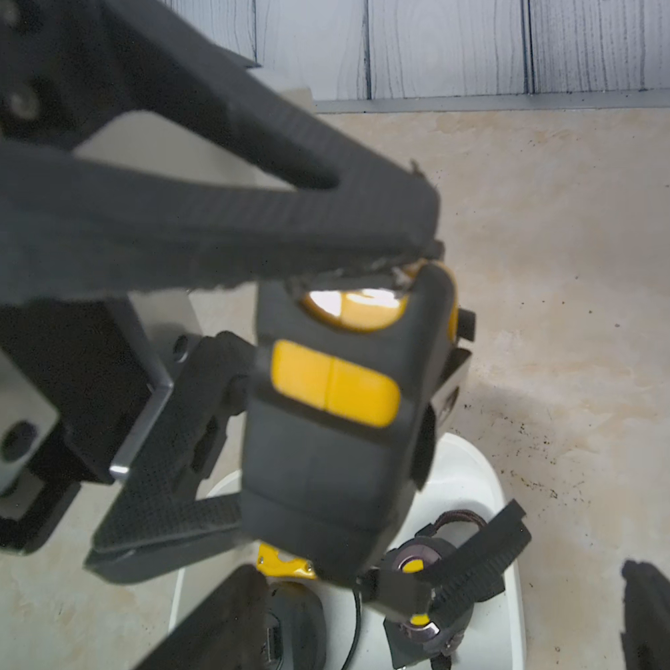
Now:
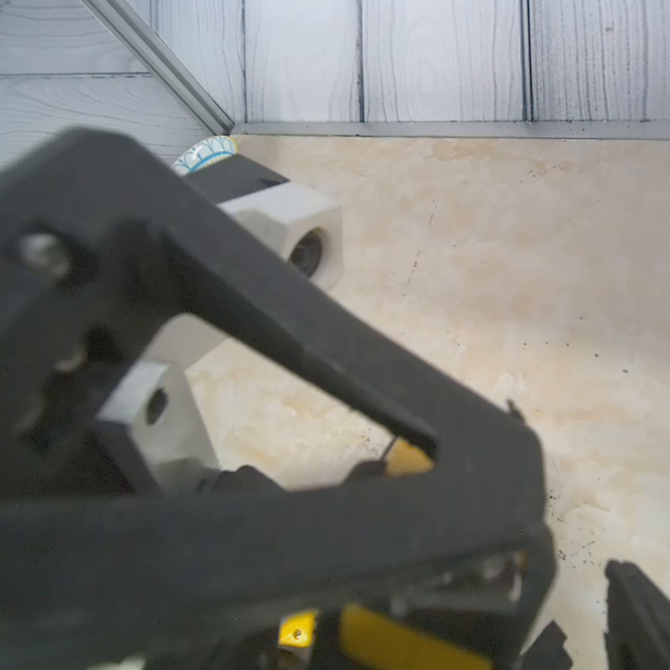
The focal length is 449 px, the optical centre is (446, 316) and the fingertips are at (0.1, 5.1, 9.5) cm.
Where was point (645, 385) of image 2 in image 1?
[635, 338]
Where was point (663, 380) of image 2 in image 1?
[653, 332]
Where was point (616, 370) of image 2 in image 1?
[608, 324]
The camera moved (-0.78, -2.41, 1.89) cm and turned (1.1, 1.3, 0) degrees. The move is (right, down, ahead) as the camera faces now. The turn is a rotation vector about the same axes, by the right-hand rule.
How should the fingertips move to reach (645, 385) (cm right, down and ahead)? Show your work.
Same point in image 1: (635, 338)
Lens distortion: small, but non-square pixels can throw off triangulation
Depth by eye ≈ 31.8 cm
Right of the camera ≈ 14.1 cm
Down from the camera ≈ 4.5 cm
From the fingertips = (right, down, depth) - fingertips = (14.1, 4.5, 31.8) - (0.1, 5.1, 9.5) = (14.0, -0.6, 22.3) cm
Would the fingertips close on that exact spot? no
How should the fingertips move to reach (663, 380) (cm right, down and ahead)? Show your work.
Same point in image 1: (653, 332)
Lens distortion: small, but non-square pixels can throw off triangulation
Depth by eye ≈ 31.5 cm
Right of the camera ≈ 15.2 cm
Down from the camera ≈ 4.1 cm
From the fingertips = (right, down, depth) - fingertips = (15.2, 4.1, 31.5) - (0.1, 5.1, 9.5) = (15.1, -1.0, 22.0) cm
Would the fingertips close on that exact spot? no
